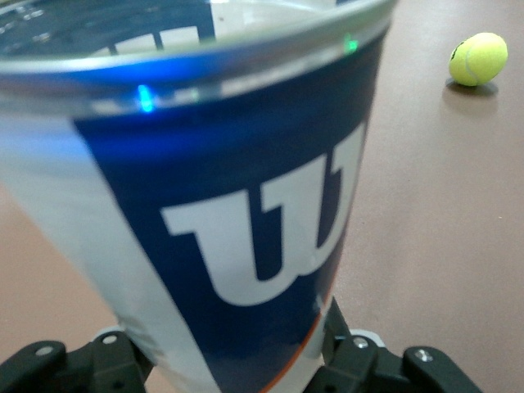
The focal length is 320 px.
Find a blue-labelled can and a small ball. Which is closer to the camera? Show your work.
Blue-labelled can: at (182, 138), depth ≈ 5.1 cm
Small ball: at (479, 57), depth ≈ 41.7 cm
Compare the depths: 5.1 < 41.7
Answer: blue-labelled can
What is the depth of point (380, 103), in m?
0.435
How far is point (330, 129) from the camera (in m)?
0.068
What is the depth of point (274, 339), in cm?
8.7
